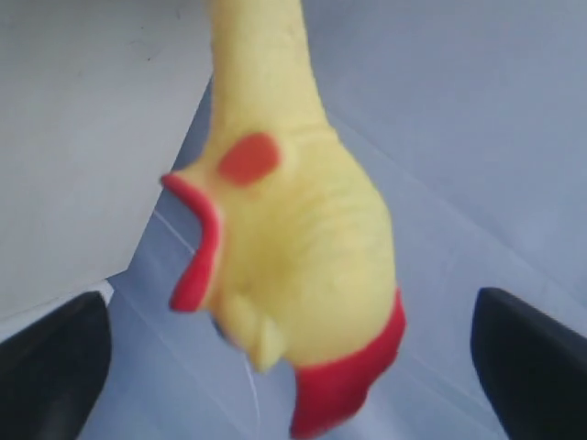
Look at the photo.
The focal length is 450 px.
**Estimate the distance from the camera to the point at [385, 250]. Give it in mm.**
112 mm.

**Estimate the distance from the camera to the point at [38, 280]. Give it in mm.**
557 mm.

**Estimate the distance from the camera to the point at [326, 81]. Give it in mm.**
567 mm.

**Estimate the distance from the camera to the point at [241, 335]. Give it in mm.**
104 mm.

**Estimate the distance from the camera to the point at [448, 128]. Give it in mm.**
496 mm.

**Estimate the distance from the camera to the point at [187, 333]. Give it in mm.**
817 mm.

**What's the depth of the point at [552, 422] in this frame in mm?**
88 mm.

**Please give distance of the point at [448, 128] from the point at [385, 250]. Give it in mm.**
421 mm.

